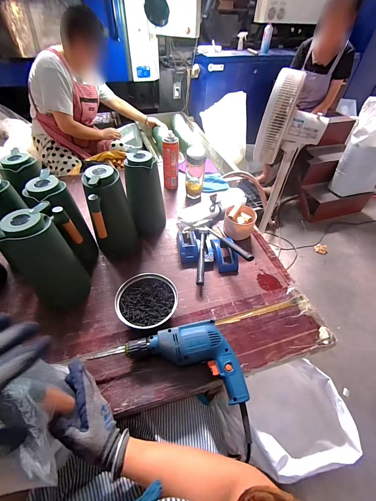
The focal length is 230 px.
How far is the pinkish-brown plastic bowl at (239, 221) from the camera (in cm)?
78.5
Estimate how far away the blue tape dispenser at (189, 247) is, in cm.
73.8
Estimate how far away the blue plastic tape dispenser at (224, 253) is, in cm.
71.1
